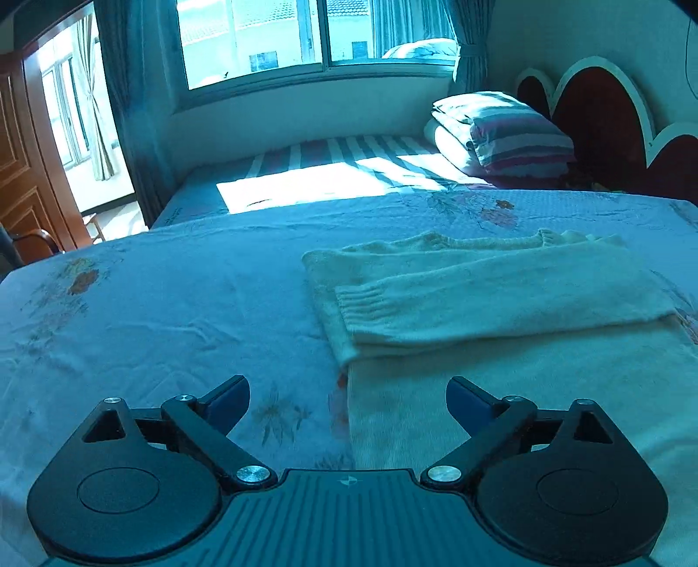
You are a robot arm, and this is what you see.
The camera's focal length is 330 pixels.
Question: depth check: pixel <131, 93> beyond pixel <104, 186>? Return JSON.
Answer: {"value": false}

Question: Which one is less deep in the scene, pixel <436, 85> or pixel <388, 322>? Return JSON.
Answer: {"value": "pixel <388, 322>"}

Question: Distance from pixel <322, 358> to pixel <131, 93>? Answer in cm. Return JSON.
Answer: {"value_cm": 181.2}

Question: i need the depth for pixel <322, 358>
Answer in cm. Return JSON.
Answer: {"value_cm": 24.6}

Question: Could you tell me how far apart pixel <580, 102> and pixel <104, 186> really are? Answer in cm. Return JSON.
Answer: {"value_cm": 403.5}

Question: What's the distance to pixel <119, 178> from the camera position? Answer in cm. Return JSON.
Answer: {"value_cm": 262.7}

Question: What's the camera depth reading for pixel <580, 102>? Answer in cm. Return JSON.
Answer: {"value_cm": 100.2}

